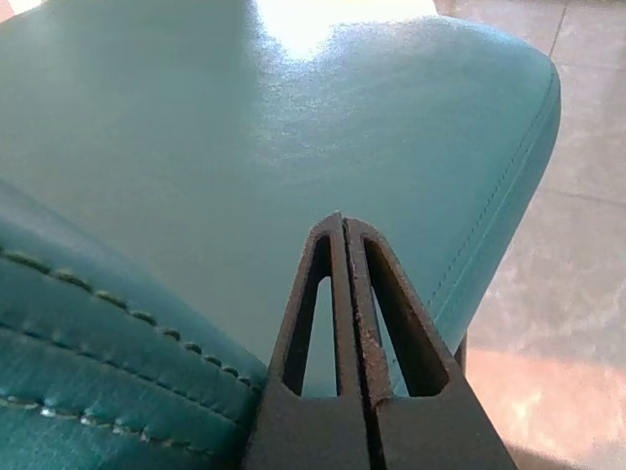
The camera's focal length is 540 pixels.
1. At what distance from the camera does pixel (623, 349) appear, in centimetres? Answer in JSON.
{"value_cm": 85.4}
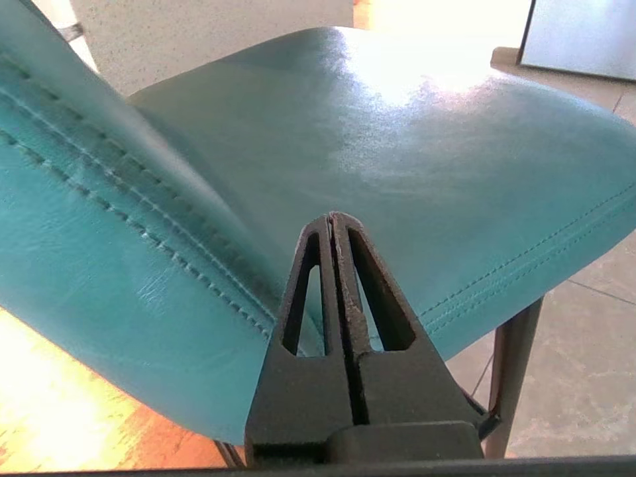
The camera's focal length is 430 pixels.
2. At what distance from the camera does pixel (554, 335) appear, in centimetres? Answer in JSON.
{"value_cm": 89.9}
